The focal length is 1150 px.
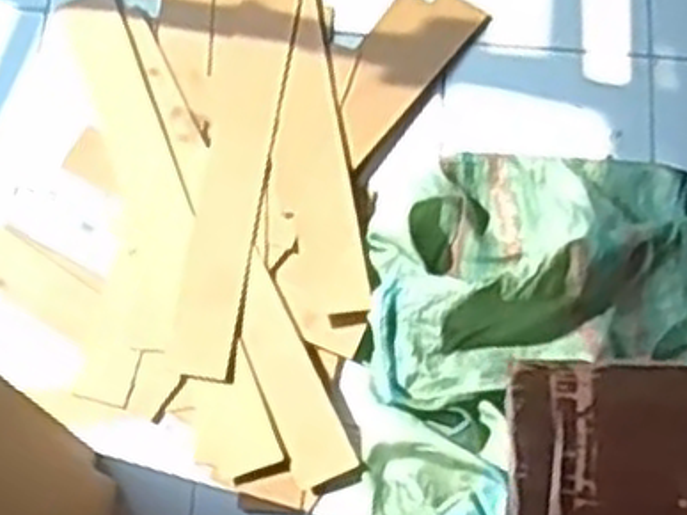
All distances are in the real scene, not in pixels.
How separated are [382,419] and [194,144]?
1.650 feet

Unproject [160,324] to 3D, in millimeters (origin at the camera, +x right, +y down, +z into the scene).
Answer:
(-259, 94, 1606)

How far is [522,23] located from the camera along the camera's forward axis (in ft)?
6.134

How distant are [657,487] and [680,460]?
0.020 m

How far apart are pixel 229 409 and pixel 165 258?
0.247 metres

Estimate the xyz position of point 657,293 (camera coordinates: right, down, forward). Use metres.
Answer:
(0.430, 0.053, 1.673)

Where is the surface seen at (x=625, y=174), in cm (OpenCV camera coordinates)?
(40.6, -11.8, 176.8)

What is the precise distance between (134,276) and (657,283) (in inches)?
28.91

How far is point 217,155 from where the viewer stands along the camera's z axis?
67.37 inches

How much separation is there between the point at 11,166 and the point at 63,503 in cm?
53.6

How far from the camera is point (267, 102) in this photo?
1752 mm

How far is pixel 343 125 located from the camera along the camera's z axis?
5.735ft

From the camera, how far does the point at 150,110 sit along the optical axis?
68.23 inches

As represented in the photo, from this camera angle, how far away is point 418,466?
1526 millimetres

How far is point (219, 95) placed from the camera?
5.762ft

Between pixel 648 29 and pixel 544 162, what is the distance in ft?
1.095

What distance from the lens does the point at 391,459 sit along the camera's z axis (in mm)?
1528

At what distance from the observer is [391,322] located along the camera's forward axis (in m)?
1.560
